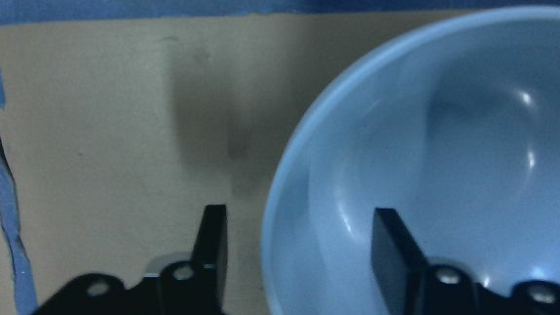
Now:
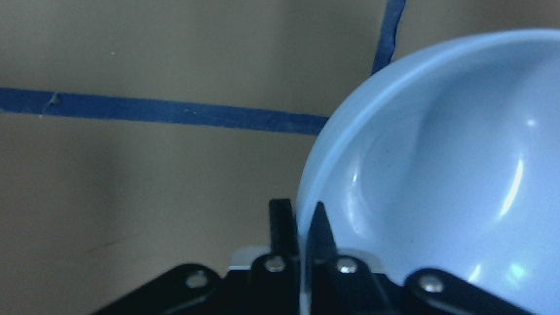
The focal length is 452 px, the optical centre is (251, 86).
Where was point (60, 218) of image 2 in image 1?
out of view
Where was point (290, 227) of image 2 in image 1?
on the gripper
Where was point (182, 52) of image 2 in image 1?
out of view
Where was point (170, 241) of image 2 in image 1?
out of view
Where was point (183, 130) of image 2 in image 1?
out of view
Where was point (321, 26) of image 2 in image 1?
out of view
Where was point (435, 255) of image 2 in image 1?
out of view
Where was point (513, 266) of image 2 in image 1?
out of view
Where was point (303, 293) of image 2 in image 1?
on the gripper
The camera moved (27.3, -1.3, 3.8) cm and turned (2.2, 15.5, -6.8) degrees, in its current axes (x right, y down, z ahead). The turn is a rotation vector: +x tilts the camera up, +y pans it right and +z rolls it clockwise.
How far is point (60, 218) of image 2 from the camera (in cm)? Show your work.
Match in image 1: out of view, so can't triangulate
Depth ≈ 19.7 cm
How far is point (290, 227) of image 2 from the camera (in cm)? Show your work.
Match in image 1: it moves with the camera, so can't triangulate
Depth ≈ 14.0 cm
